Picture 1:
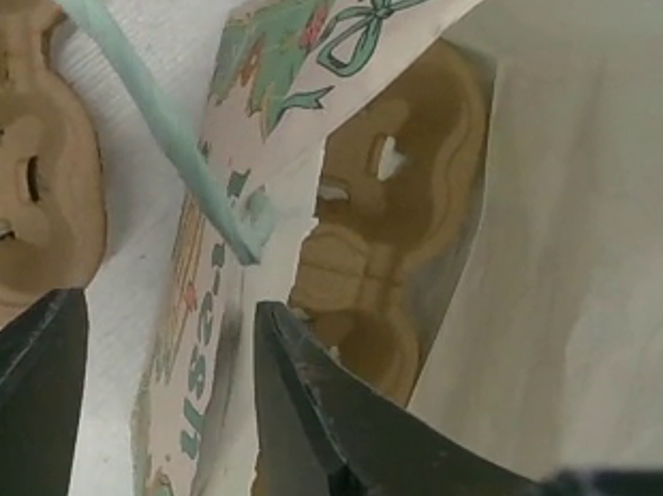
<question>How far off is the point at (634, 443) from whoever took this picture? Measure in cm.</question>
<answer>Roughly 24.3 cm</answer>
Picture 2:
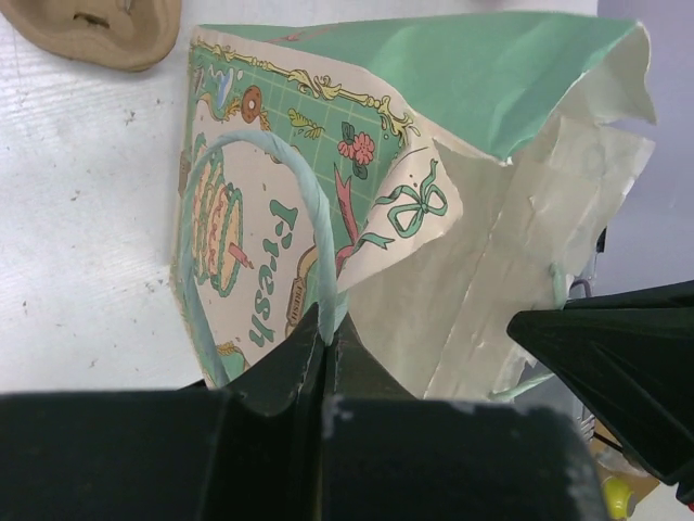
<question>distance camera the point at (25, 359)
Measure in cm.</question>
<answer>Roughly 36.8 cm</answer>
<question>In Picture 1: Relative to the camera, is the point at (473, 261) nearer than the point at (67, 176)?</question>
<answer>No</answer>
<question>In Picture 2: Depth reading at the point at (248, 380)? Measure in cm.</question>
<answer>Roughly 8.2 cm</answer>
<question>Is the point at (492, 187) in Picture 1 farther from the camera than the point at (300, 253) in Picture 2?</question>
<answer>Yes</answer>
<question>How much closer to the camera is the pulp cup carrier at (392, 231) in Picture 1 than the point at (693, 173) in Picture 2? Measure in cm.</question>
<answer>21.5 cm</answer>
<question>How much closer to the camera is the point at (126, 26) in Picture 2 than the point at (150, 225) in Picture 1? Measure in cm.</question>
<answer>8.0 cm</answer>
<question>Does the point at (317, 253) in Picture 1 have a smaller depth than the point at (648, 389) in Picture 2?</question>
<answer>No</answer>
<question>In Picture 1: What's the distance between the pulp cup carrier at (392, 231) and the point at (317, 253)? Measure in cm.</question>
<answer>Roughly 4.2 cm</answer>
